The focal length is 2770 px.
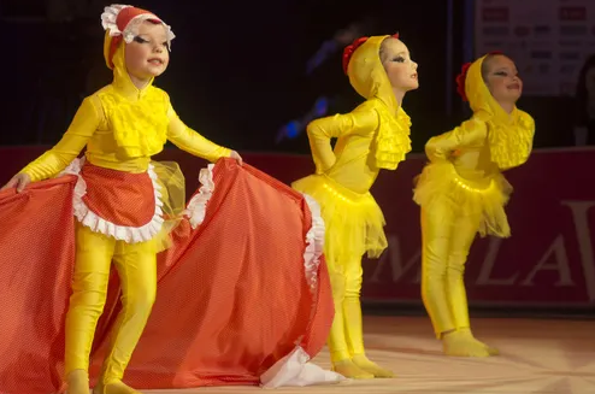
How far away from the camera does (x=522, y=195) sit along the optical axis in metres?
18.4

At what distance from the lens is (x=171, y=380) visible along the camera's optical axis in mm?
11836

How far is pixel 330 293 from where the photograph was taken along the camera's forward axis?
12225 mm

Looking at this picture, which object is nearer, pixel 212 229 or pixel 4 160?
pixel 212 229

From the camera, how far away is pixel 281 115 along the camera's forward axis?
70.1 feet

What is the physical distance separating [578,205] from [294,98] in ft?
12.1

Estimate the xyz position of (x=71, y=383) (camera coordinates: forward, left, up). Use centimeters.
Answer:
(1076, 88, -72)

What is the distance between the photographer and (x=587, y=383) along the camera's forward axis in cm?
1227

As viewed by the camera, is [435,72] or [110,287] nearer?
[110,287]

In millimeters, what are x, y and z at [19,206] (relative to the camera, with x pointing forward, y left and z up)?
(10980, 1099, -38)

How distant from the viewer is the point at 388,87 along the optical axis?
13.0 m

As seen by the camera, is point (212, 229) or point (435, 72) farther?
point (435, 72)

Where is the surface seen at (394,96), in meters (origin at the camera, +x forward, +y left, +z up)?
(13.07, -0.46, 0.47)

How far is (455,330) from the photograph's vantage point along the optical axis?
14.6 metres

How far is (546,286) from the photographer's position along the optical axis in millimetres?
18234

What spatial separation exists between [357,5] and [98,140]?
32.3 ft

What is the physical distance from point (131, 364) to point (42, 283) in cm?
96

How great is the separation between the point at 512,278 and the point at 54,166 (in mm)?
7860

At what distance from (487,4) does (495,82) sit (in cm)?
552

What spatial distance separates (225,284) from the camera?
39.7 feet

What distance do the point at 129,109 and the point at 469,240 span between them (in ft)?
13.3
